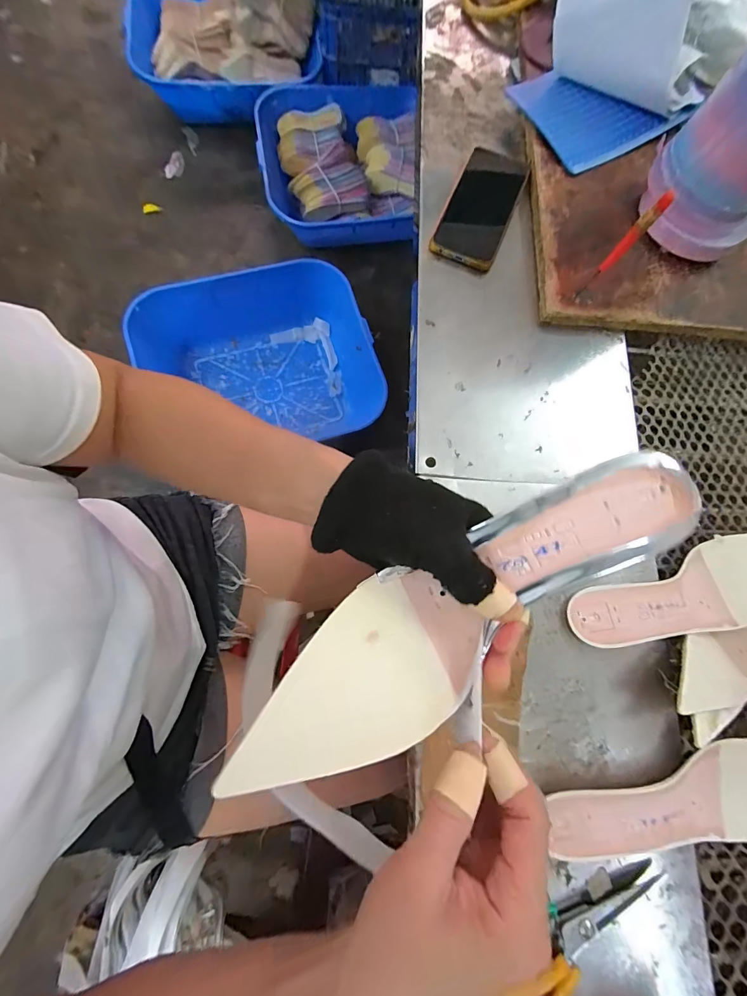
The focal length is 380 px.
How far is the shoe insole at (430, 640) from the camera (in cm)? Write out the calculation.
Opposite edges: (217, 798), (662, 455)
Actual size parallel to the image plane: about 29.6 cm
Apparent size = sqrt((662 - 217)^2 + (798 - 455)^2) = 562 px
Distance from the camera = focal length * actual size / apparent size = 380 * 29.6 / 562 = 20.0 cm
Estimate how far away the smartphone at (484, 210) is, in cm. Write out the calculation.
Opposite edges: (502, 154), (457, 264)
Actual size parallel to the image plane: about 13.9 cm
Apparent size = sqrt((502 - 457)^2 + (264 - 154)^2) = 119 px
Distance from the camera = focal length * actual size / apparent size = 380 * 13.9 / 119 = 44.4 cm
